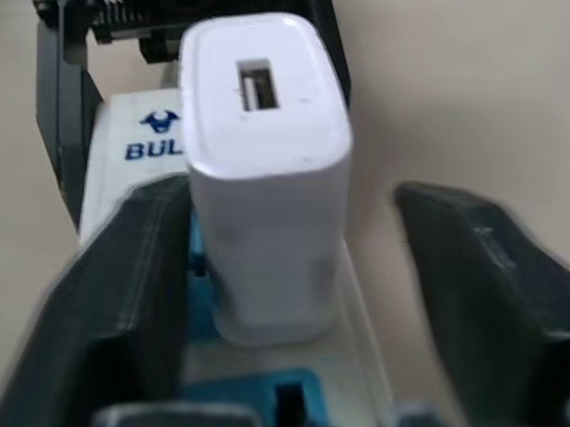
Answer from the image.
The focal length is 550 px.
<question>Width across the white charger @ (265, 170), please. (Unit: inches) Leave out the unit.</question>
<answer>0.9</answer>
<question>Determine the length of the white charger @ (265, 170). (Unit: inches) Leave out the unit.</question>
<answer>2.4</answer>
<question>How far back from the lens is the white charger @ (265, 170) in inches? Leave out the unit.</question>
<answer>3.0</answer>
